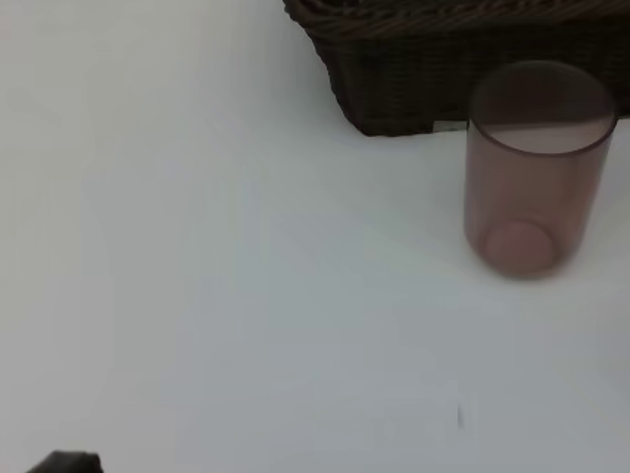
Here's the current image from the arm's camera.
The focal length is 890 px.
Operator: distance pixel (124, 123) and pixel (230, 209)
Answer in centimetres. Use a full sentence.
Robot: The 3D distance between pixel (124, 123) and pixel (230, 209) comes to 10.9 centimetres.
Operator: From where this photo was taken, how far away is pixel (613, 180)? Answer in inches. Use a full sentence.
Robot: The camera sees pixel (613, 180) at a depth of 20.5 inches.
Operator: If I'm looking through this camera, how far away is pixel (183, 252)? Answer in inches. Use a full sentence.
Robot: In camera coordinates, pixel (183, 252) has a depth of 19.9 inches.
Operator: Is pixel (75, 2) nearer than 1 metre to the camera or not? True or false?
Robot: true
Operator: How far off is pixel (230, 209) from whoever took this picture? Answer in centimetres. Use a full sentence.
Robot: Pixel (230, 209) lies at roughly 52.6 centimetres from the camera.
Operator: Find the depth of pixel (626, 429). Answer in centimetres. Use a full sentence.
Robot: From where the picture was taken, pixel (626, 429) is about 41.3 centimetres away.
